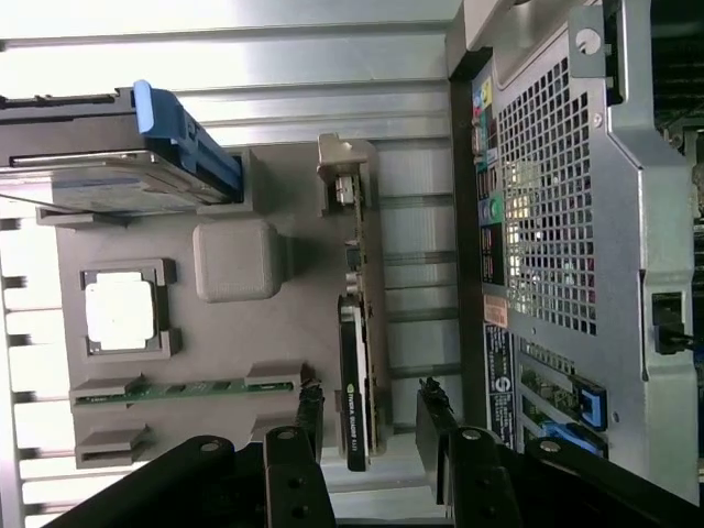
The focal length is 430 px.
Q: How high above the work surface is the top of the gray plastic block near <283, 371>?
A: ~0.031 meters
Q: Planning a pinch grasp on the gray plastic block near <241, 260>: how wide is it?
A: ~0.031 meters
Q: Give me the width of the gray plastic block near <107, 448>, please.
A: ~0.023 meters
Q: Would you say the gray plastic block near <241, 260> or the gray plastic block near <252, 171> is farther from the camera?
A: The gray plastic block near <252, 171>
